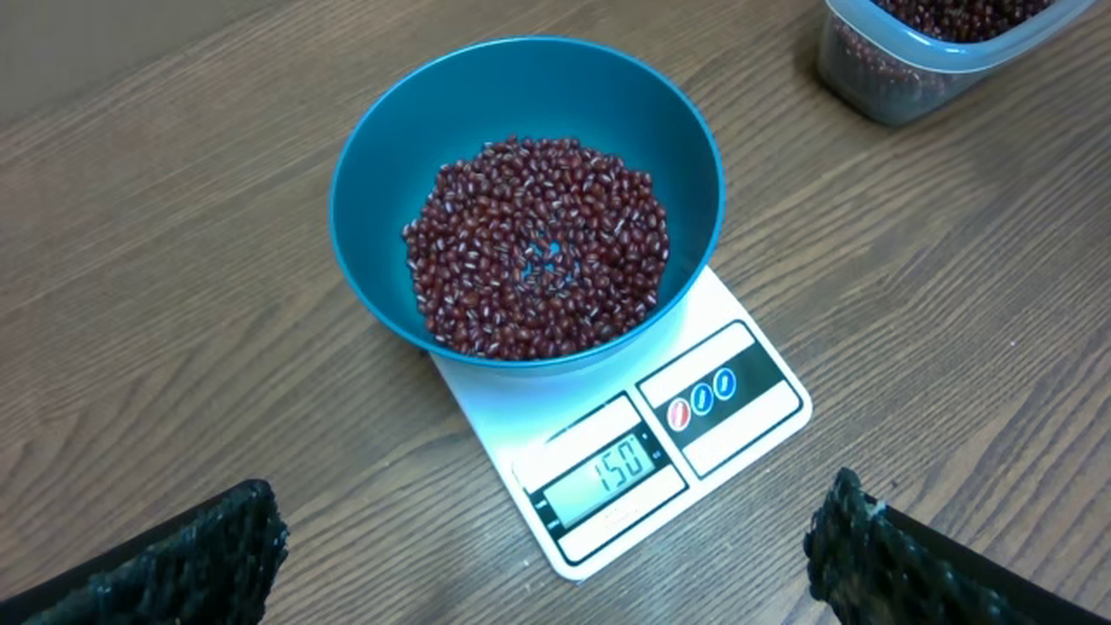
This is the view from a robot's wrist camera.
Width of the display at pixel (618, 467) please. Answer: Approximately 2.0 cm.
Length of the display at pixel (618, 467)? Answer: Estimated 5.2 cm.
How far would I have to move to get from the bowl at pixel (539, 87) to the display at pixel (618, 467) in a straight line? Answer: Estimated: 19.6 cm.
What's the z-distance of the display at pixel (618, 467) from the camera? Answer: Its depth is about 27.2 cm.
